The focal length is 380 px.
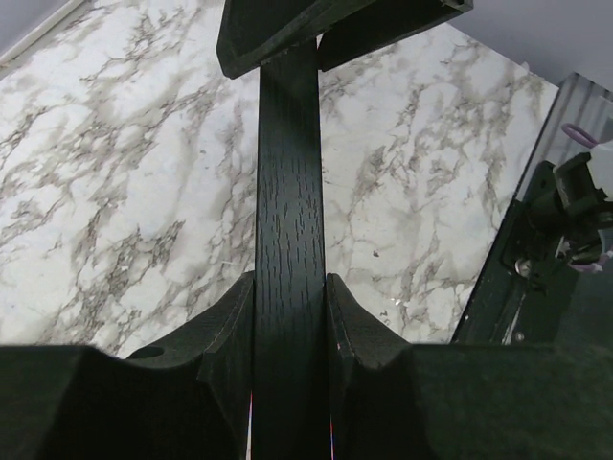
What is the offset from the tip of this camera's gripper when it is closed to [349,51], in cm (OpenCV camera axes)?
(2.9, -12.3, 6.2)

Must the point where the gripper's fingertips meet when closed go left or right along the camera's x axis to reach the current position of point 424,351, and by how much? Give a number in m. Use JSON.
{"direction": "right", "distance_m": 0.017}

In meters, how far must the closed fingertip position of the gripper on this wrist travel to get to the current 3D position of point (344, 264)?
0.355

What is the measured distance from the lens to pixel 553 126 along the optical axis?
62.7 cm

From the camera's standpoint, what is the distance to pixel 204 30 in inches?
23.07

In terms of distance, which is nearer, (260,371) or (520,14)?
(260,371)

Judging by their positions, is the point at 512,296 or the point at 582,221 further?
the point at 512,296

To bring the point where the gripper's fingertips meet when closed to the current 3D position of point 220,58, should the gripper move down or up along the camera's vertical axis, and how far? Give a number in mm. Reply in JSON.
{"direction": "up", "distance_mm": 94}

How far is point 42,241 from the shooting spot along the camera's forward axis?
454 mm

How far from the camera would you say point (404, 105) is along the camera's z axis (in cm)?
59.6

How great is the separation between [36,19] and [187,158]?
31.3 cm

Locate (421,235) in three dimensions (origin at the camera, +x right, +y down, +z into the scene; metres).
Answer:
(0.158, 0.001, 0.530)

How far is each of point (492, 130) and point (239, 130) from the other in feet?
1.327

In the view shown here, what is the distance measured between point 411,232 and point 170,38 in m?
0.468

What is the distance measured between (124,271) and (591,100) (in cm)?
80.1

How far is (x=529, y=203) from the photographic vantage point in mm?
564

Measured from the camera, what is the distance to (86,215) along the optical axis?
0.471 meters

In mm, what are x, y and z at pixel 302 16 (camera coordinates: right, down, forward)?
(-3, -75, 128)

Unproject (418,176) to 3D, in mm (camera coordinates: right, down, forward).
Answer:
(161, -86, 558)

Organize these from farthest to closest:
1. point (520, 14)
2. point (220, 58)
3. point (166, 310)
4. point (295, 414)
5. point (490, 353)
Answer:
point (520, 14) > point (166, 310) > point (220, 58) > point (295, 414) > point (490, 353)

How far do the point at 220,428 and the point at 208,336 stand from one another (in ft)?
0.063

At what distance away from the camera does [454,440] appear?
29 millimetres

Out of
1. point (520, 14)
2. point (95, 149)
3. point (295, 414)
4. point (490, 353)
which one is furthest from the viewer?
point (520, 14)

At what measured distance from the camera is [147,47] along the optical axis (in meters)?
0.561

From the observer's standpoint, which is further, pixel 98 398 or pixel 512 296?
pixel 512 296

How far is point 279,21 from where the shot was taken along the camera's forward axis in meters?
0.136

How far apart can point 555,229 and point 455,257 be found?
14.8 cm
